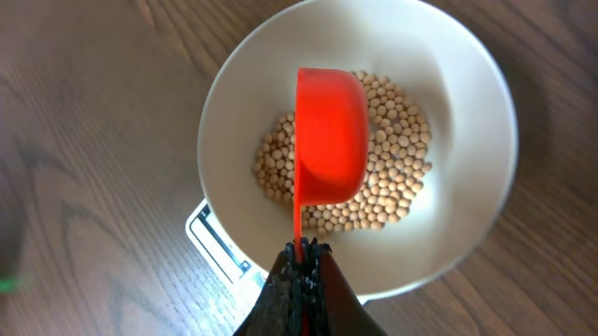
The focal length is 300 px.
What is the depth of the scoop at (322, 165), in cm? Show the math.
True size ≈ 2.7 cm
Opposite edges: (295, 165), (364, 166)
Size in pixels = √((364 − 295)² + (166 − 165)²) = 69 px
Depth = focal length × true size / size in pixels = 300 × 2.7 / 69 = 11.7 cm
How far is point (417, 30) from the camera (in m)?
0.17
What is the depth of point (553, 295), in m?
0.21
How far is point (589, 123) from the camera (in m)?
0.22
